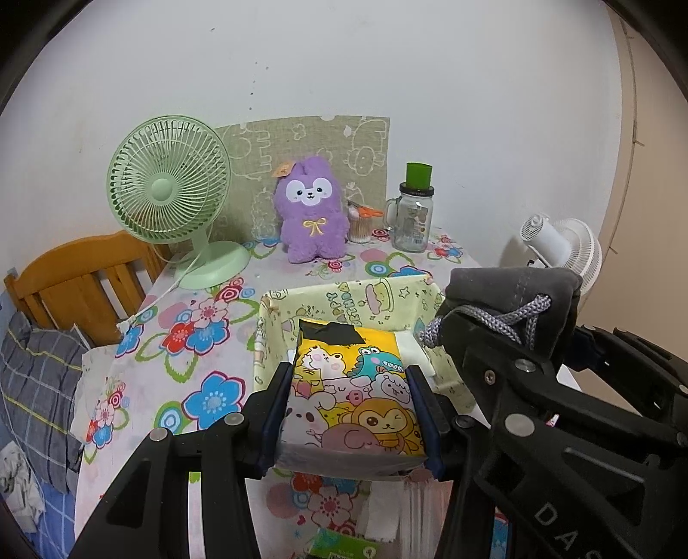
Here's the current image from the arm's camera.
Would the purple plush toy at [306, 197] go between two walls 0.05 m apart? No
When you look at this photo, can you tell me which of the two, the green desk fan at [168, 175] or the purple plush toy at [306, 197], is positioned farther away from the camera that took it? The purple plush toy
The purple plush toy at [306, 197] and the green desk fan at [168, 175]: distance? 27 cm
